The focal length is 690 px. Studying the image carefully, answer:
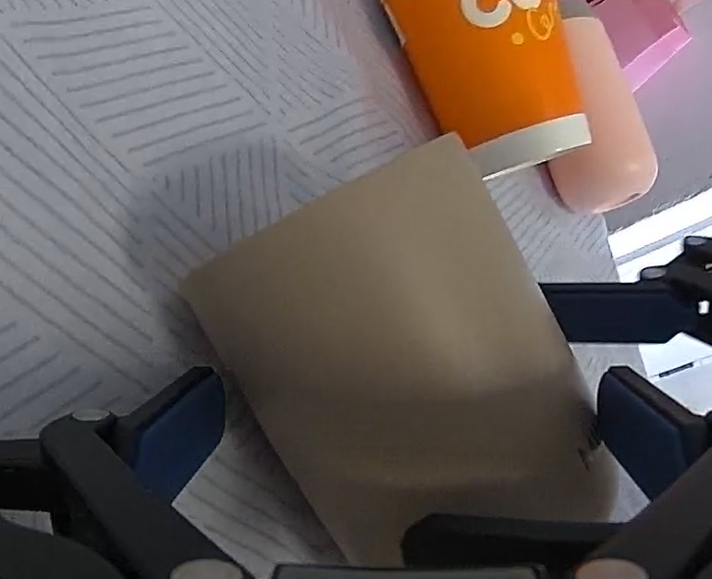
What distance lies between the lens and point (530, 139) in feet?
0.852

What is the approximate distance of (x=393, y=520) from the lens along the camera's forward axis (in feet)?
0.443

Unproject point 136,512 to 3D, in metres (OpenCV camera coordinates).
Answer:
(-0.026, 0.026, 0.075)

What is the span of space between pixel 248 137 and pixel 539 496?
0.440 ft

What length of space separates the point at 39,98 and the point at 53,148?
0.046 ft

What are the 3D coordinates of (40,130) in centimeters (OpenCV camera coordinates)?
(-7.8, -3.7, 15.4)

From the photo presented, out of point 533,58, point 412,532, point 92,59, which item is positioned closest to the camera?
point 412,532

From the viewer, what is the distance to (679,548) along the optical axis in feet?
0.204

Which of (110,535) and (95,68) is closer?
(110,535)

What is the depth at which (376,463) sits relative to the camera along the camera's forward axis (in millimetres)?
134

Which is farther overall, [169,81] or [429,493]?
[169,81]

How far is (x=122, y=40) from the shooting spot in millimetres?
181

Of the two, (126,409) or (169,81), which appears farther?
(169,81)

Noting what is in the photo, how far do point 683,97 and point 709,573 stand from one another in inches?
36.24

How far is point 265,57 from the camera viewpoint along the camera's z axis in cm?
22.6

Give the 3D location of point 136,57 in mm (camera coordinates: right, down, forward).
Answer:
(-64, -65, 184)

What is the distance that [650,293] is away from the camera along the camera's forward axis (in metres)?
0.181

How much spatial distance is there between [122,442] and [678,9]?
3.121 ft

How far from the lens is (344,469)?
13.7 centimetres

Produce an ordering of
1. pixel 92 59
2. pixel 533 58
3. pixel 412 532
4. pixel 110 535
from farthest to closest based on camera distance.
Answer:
pixel 533 58
pixel 92 59
pixel 412 532
pixel 110 535

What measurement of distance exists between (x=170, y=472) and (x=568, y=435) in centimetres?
8.1

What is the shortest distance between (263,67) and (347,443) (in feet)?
0.458

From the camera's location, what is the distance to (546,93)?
258 millimetres
